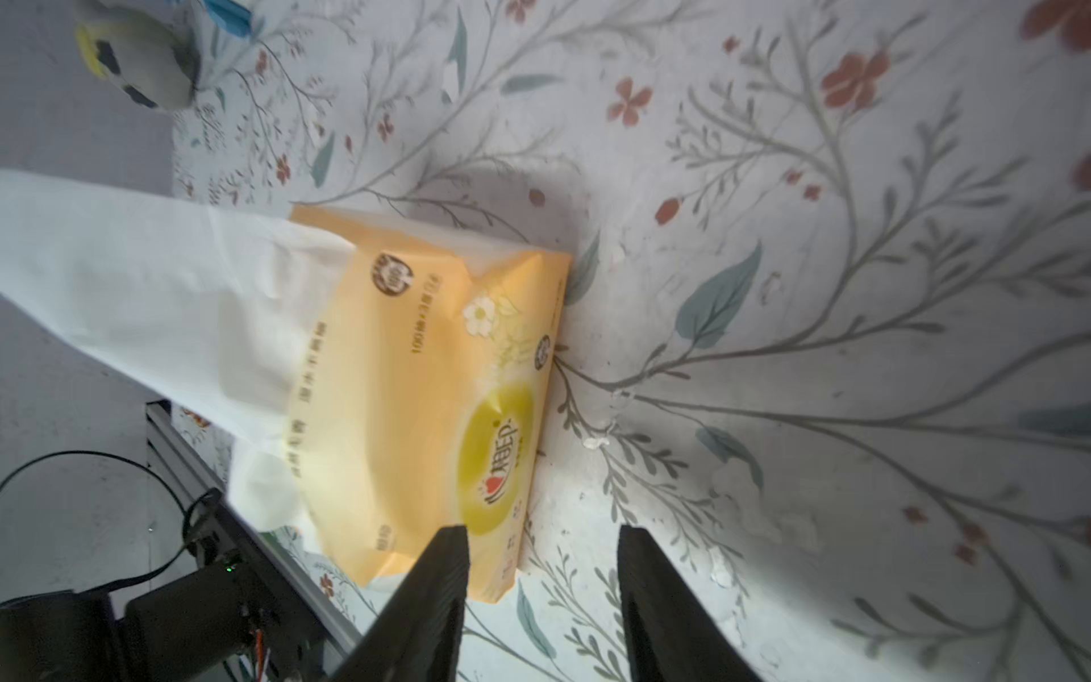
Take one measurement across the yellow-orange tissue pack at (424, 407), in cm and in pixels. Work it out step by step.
Real span ~ 7.6 cm
Edges: (296, 385), (540, 428)
Span in pixels = sqrt((540 - 296)**2 + (428 - 385)**2) = 248 px
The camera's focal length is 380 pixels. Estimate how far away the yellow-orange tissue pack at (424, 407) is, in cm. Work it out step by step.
Depth = focal length * real span / span in pixels = 380 * 7.6 / 248 = 11.6 cm
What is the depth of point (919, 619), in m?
0.091
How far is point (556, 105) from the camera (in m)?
0.139
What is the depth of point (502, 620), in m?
0.164
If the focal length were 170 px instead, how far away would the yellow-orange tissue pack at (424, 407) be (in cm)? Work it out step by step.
Depth = focal length * real span / span in pixels = 170 * 7.6 / 248 = 5.2 cm
